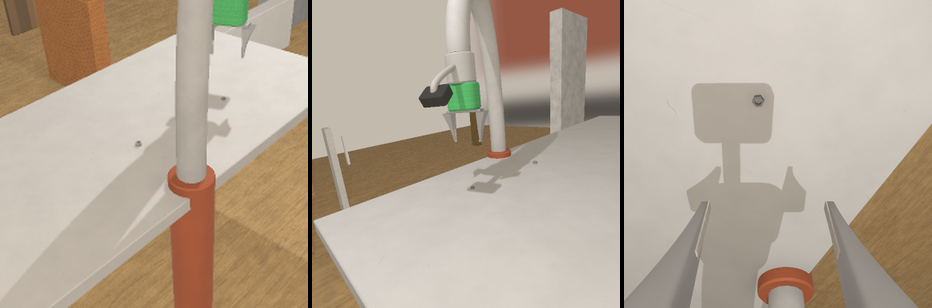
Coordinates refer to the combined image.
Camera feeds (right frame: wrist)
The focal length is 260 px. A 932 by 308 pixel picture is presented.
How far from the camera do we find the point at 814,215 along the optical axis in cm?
33.1

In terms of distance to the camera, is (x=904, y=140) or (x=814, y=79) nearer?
(x=814, y=79)

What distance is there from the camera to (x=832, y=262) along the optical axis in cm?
147.7

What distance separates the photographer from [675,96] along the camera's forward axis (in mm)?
233

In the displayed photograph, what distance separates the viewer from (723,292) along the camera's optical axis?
436 mm

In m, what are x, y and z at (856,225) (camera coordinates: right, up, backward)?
(0.389, -0.354, -1.298)

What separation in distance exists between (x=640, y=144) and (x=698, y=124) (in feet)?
0.227

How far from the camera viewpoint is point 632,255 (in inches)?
14.58

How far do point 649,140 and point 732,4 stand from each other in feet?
0.506

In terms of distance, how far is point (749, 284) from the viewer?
16.63 inches

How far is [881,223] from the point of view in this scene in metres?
1.296

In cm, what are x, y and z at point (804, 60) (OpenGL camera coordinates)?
(2.2, 8.0, -22.0)

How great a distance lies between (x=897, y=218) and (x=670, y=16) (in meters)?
1.340

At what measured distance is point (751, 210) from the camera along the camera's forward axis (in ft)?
1.057

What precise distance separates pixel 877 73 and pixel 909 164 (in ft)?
3.211
